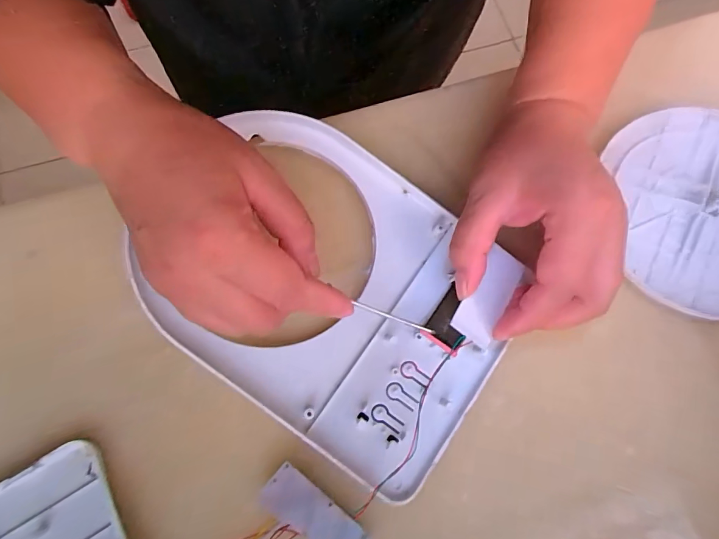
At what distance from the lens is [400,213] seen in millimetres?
259

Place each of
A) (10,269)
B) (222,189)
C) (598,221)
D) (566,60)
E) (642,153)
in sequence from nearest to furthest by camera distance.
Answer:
(222,189) < (598,221) < (566,60) < (10,269) < (642,153)

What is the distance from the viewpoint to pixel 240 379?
227 millimetres

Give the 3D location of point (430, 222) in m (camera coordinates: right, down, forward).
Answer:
(0.044, -0.029, 0.258)

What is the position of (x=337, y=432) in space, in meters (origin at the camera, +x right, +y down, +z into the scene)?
(-0.012, 0.090, 0.228)

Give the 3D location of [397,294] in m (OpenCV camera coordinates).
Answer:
(0.023, 0.015, 0.247)

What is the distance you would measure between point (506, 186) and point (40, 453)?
0.29 metres

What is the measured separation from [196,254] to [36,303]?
18.2 centimetres

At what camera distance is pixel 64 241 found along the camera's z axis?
29.2 cm

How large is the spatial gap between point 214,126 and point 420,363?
165mm

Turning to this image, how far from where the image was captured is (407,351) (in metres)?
0.24

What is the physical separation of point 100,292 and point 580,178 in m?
0.35

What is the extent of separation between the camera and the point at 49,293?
283mm

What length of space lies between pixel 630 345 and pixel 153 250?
282mm

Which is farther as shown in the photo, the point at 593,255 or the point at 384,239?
the point at 384,239

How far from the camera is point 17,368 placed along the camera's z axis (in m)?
0.28

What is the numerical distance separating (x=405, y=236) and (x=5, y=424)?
1.020 ft

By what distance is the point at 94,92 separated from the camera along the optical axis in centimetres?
18.6

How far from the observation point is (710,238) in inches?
10.00

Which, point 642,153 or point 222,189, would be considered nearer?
point 222,189

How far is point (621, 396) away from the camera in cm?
26.2

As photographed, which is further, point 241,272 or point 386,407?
point 386,407

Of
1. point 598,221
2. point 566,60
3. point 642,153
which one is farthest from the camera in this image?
point 642,153
